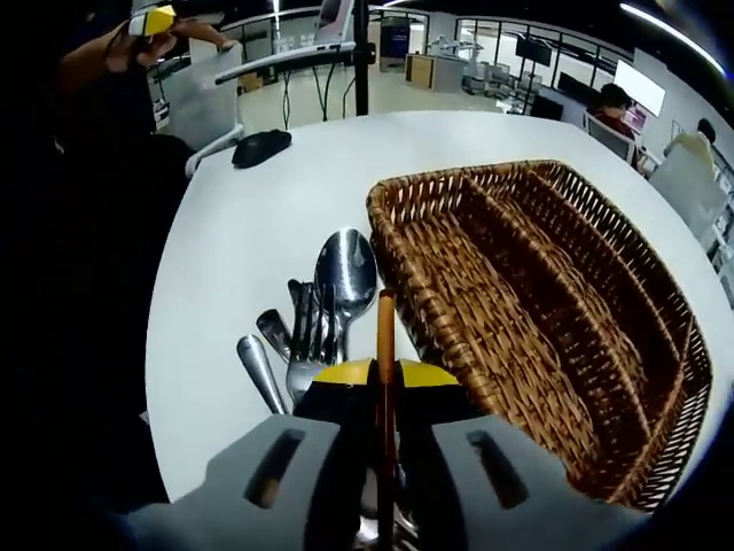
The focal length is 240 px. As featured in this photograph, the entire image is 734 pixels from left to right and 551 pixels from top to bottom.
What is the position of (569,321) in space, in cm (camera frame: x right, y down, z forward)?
(11.8, 4.1, 11.4)

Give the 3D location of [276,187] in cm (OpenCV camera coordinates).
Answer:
(-12.1, -8.1, 26.1)

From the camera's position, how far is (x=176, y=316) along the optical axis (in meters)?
0.15

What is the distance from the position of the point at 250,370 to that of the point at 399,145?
13.08 inches

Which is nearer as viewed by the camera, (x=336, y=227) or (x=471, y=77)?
(x=336, y=227)

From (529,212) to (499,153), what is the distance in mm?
178

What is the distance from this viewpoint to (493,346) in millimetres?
136

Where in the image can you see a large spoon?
(346, 273)

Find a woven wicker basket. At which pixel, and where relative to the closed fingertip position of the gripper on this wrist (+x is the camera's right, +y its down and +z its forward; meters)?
(539, 310), offset (0.098, -0.018, 0.011)

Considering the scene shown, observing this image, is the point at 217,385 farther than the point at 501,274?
No

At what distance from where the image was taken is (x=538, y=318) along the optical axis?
0.14 m

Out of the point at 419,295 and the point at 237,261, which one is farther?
the point at 237,261

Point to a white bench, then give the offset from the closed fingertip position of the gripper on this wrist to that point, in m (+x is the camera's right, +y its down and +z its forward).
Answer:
[229, 241], offset (-0.158, -0.070, 0.077)

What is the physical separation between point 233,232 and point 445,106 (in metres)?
3.98

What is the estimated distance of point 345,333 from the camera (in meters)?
0.15

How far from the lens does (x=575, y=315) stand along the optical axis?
109 mm

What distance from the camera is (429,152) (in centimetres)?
32.0

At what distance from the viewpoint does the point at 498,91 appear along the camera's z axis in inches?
157.10

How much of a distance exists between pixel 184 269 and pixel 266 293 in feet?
0.35

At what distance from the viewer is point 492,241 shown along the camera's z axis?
0.17 metres

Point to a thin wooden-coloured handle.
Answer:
[384, 333]

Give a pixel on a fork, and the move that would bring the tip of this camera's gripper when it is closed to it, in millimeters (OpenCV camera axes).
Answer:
(304,333), offset (-59, -7, 16)
